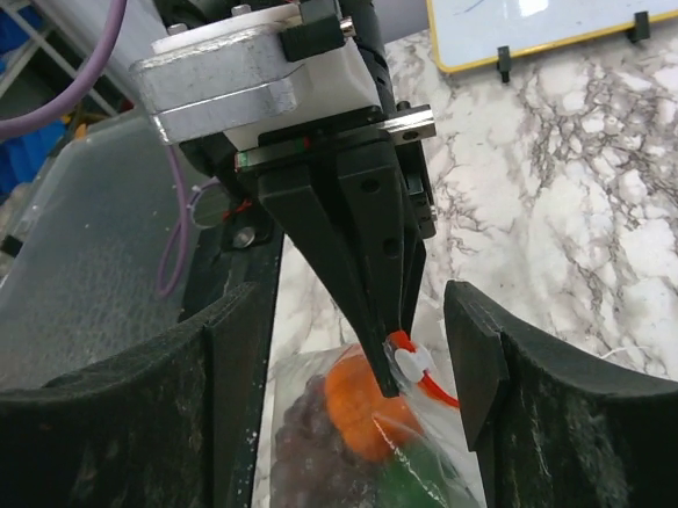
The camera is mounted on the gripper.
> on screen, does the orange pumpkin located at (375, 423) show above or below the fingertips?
Below.
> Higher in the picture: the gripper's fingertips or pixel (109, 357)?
The gripper's fingertips.
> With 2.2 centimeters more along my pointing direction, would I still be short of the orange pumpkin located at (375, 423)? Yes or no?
No.
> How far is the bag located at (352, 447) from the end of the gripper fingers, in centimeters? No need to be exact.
About 19 centimeters.
